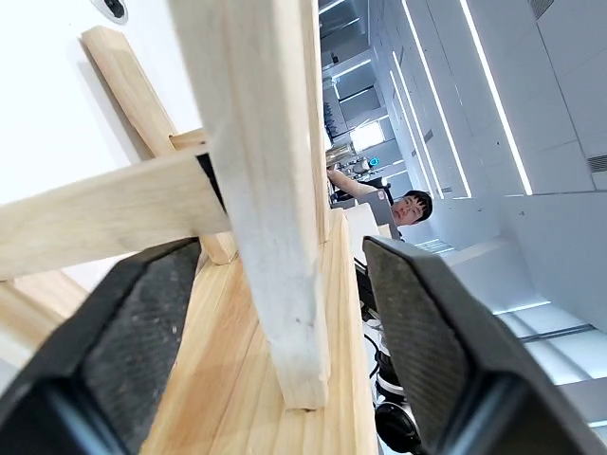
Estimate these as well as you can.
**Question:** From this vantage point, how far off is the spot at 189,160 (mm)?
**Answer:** 72

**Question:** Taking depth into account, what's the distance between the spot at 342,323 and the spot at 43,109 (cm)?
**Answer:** 22.3

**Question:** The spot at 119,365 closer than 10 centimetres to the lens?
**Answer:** Yep

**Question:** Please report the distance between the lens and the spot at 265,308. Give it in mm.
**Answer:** 77

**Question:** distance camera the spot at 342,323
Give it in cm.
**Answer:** 14.4

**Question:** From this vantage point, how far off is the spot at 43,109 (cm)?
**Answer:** 17.8

